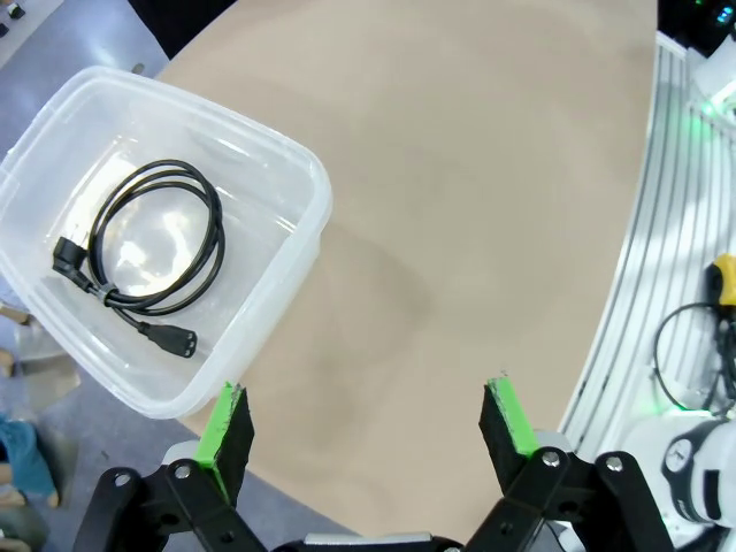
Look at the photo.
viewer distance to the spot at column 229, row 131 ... 294 millimetres.
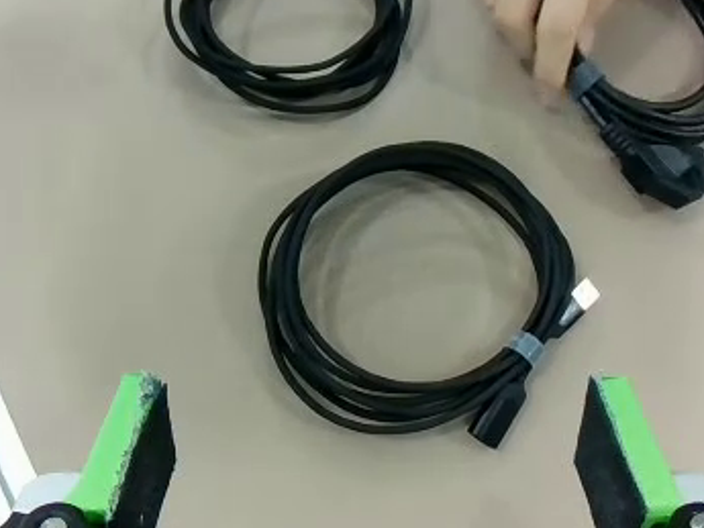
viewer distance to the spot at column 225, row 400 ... 353 millimetres.
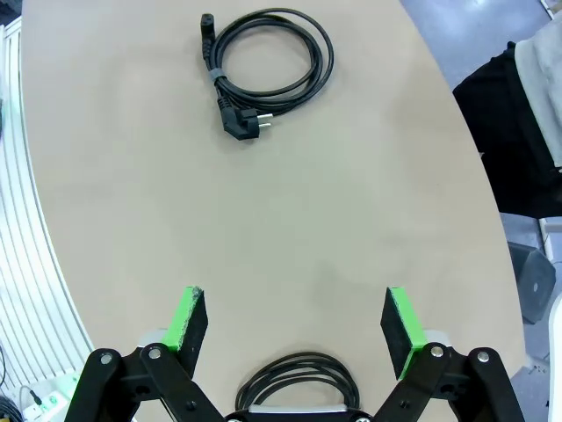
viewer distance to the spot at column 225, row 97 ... 355 millimetres.
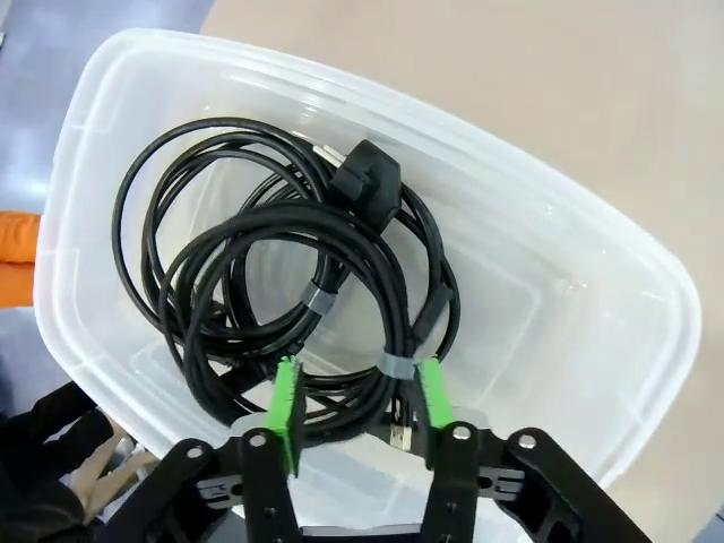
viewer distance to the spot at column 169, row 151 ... 257 millimetres.
